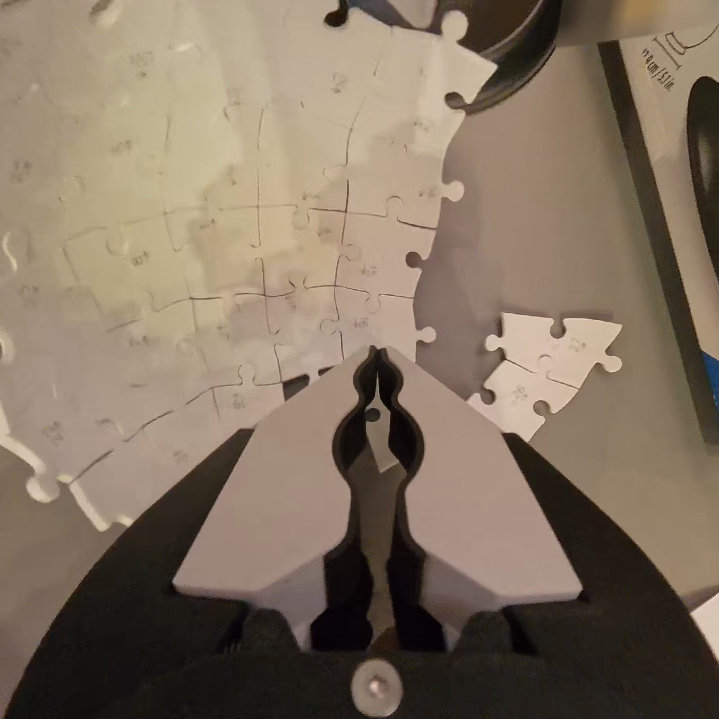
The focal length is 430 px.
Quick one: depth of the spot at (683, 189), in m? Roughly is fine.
about 0.13 m
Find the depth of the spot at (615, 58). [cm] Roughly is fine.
about 16 cm
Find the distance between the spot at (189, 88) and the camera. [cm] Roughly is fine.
about 11 cm
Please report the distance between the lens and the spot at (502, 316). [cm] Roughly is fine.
about 15 cm
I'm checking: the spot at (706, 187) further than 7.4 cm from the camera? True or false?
true
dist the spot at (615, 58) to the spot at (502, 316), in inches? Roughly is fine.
about 4 in
